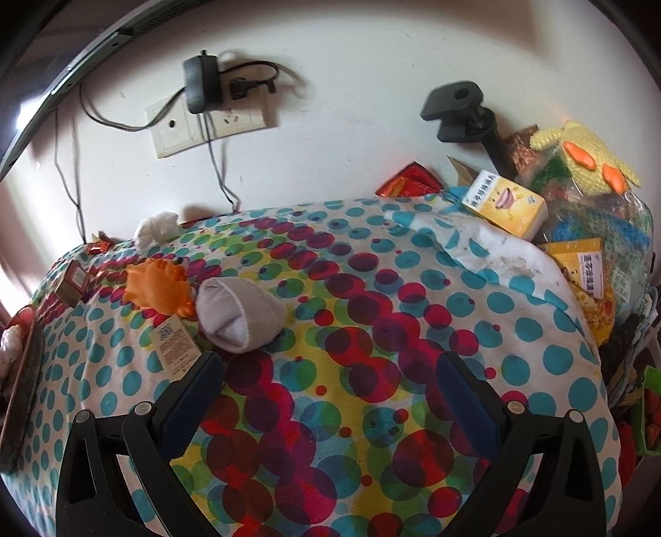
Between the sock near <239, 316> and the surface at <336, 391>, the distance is 0.076 m.
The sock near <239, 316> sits 0.153 m from the camera.
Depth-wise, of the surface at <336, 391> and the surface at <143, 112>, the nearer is the surface at <336, 391>.
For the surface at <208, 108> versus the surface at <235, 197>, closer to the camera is the surface at <208, 108>.
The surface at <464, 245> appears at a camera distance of 0.207 m.
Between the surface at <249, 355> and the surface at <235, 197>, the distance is 0.254 m.
